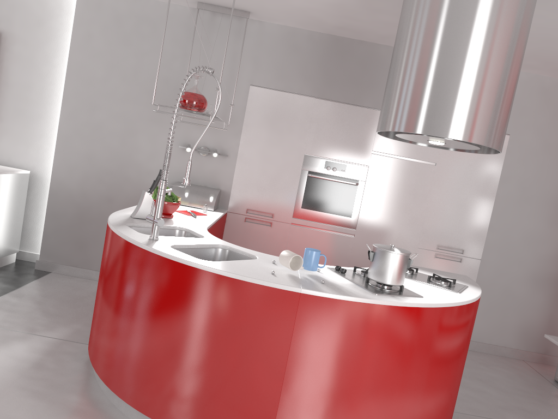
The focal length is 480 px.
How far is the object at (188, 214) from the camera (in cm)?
376.8
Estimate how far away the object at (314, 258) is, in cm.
242.1
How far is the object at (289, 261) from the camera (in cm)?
234.2
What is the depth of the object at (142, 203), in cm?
310.1
